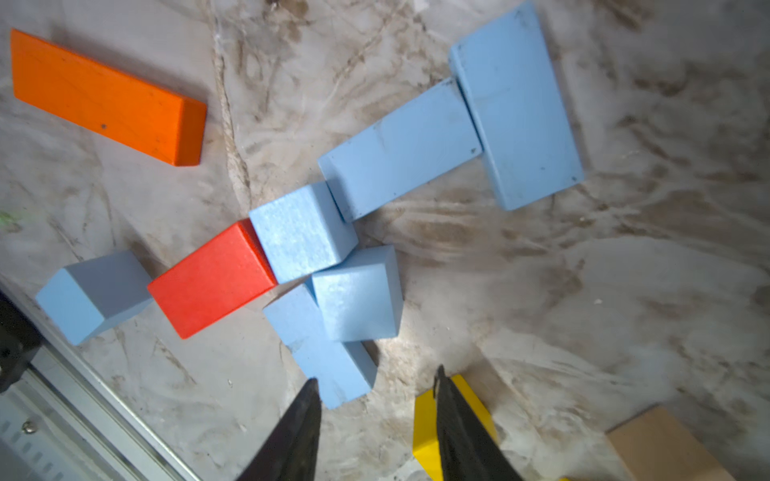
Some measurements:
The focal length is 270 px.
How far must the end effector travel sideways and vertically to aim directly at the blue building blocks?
3.2 cm left, 4.4 cm up
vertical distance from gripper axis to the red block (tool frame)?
2.2 cm up
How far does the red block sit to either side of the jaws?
7.4 cm left
